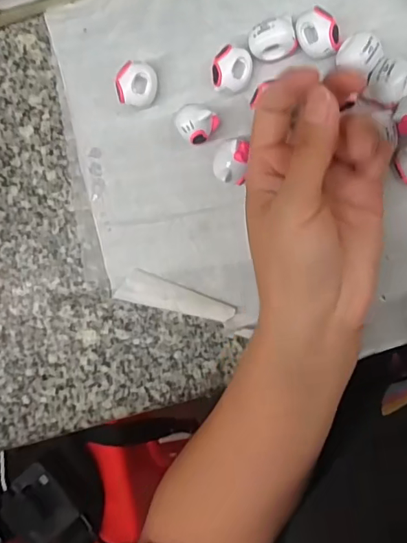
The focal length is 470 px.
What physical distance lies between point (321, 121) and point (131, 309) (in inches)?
6.61

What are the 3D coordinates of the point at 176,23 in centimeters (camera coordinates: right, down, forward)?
(-1.6, -14.4, 25.7)

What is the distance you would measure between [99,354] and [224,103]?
0.558 ft

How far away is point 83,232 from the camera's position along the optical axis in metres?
0.297

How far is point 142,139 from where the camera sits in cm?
27.6

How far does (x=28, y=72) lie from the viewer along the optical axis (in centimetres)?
28.6

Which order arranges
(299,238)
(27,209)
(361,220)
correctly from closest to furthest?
(299,238) → (361,220) → (27,209)

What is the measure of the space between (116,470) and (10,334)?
36.7 centimetres

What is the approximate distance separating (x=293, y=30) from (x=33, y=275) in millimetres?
213

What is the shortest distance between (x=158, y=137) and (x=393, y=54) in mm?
141

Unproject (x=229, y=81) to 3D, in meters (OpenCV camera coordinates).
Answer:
(0.014, -0.101, 0.238)

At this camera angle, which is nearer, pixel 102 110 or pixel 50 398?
pixel 102 110

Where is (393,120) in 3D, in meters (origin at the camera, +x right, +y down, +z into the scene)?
(0.097, -0.076, 0.220)

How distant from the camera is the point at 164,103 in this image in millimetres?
268

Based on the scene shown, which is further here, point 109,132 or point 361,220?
point 109,132

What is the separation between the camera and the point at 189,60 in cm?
26.0

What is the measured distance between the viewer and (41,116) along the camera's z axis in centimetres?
29.0

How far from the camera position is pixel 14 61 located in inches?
11.31

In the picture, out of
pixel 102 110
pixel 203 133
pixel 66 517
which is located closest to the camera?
pixel 203 133

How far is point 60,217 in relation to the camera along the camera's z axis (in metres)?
0.299

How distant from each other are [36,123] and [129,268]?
10.6 centimetres

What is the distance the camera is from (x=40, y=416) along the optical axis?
1.074 ft
